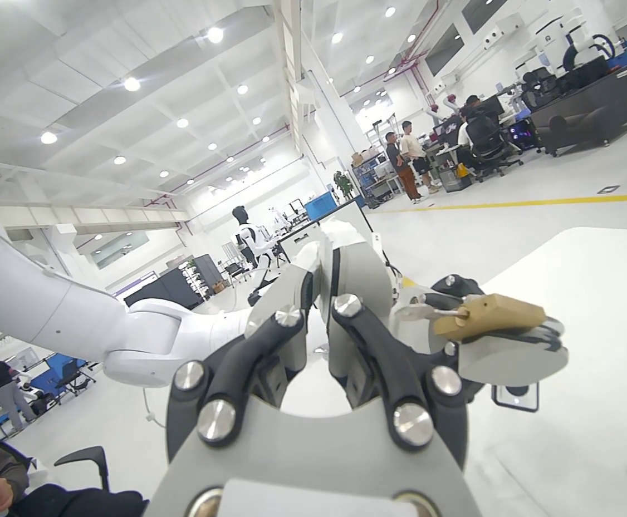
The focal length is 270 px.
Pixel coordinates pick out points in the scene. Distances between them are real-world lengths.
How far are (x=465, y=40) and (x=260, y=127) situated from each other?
4.776 meters

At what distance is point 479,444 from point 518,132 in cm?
502.4

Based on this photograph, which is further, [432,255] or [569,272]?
[432,255]

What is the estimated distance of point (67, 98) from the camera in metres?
2.702

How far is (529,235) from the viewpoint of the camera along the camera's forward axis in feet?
6.610

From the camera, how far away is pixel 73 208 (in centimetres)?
445.5

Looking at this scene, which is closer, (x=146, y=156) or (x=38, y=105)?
(x=38, y=105)

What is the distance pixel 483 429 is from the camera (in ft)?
1.049

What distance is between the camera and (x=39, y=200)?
372.3cm

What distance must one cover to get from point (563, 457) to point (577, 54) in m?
4.495

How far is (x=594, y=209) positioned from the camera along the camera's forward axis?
1.834 meters

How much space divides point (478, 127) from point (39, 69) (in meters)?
5.465

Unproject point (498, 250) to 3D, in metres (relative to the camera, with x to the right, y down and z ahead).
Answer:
(1.460, -0.060, 2.062)

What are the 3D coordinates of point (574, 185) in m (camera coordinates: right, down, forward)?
(2.455, -0.673, 2.341)

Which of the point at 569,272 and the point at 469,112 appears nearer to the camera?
the point at 569,272

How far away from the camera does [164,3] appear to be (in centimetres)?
237.0

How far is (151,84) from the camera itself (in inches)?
130.46

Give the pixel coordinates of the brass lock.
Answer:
[495, 316]
